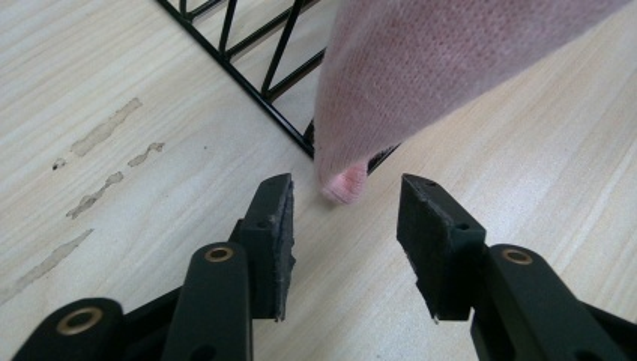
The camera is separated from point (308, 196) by 159 millimetres.
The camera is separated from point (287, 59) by 179 millimetres.
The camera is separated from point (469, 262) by 74 millimetres.
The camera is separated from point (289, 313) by 145 millimetres.
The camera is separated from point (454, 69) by 69 millimetres.
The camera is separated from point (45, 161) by 152 millimetres.
